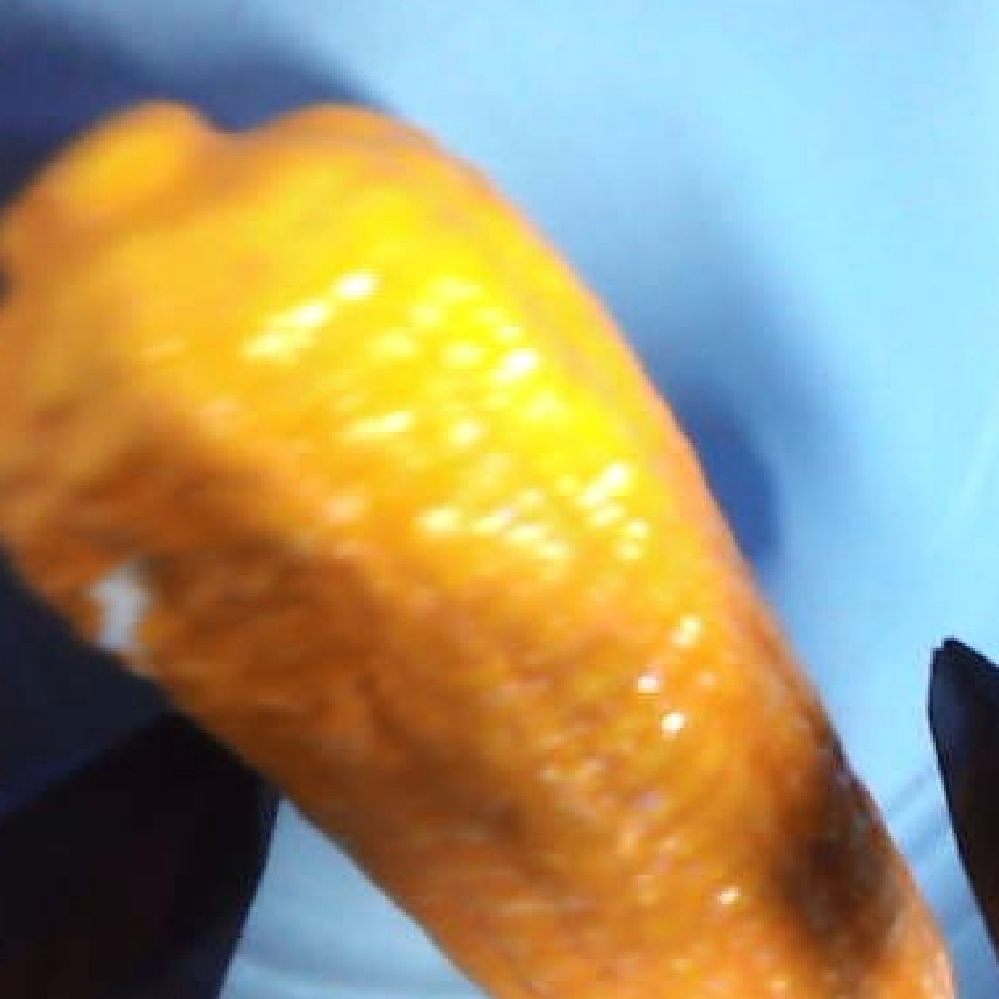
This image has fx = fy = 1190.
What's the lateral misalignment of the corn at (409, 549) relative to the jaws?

Left: 16 millimeters.

